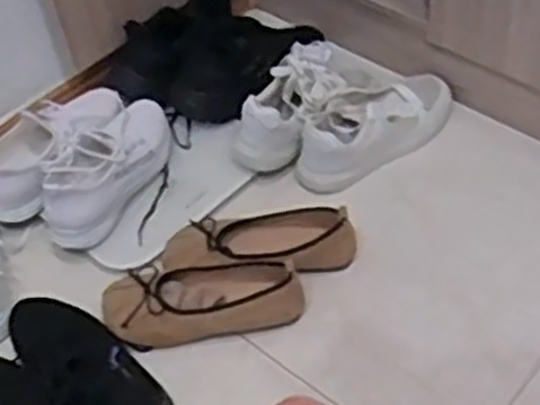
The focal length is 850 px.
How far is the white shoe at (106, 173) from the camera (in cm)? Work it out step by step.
Edges: (161, 106), (52, 240)
True size across the line of sight ≈ 23.0 cm
Size in the image = sqrt((161 - 52)^2 + (240 - 106)^2) = 173 px
Distance = focal length * true size / size in the image = 850 * 23.0 / 173 = 113.0 cm
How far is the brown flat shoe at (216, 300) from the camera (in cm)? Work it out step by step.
Edges: (101, 311), (303, 292)
True size across the line of sight ≈ 24.1 cm
Size in the image = sqrt((303 - 101)^2 + (311 - 292)^2) = 203 px
Distance = focal length * true size / size in the image = 850 * 24.1 / 203 = 100.9 cm
